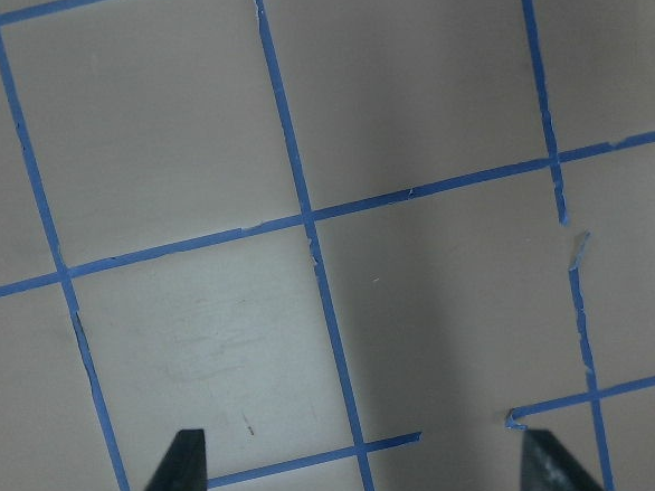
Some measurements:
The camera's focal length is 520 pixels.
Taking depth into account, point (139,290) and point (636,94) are 51.1 cm apart.
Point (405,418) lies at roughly 51.9 cm from the camera.
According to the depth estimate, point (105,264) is 49.5 cm from the camera.
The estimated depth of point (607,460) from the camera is 53.0 cm.
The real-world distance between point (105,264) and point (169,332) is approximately 9.0 cm.
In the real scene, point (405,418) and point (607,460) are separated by 21.5 cm, point to point.
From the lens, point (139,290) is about 49.8 cm away.
